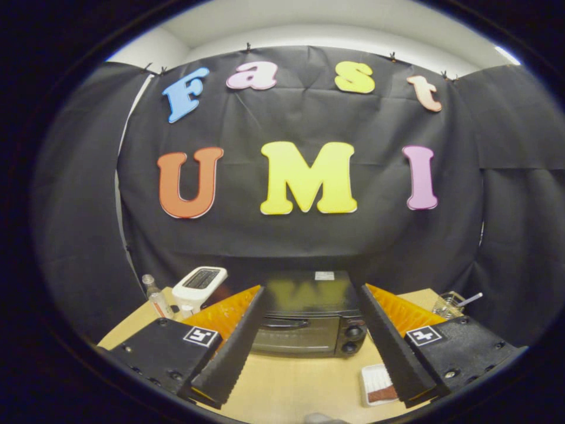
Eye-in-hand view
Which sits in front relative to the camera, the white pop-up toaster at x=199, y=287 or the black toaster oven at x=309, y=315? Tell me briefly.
the black toaster oven

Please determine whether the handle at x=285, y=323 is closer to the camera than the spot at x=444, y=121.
yes

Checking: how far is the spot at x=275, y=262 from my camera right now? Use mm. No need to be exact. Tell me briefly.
666 mm.

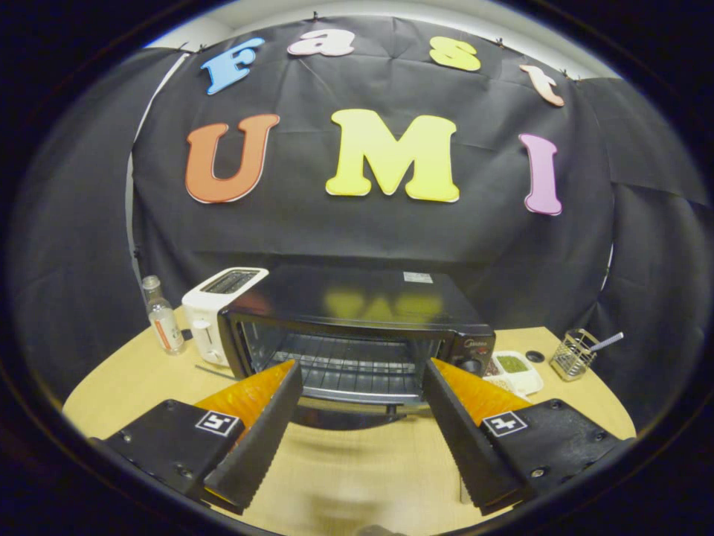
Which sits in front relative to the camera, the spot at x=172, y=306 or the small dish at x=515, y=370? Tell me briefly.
the small dish at x=515, y=370

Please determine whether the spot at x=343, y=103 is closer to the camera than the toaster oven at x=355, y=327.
no

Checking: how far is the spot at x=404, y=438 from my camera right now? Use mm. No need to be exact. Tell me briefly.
259 mm.

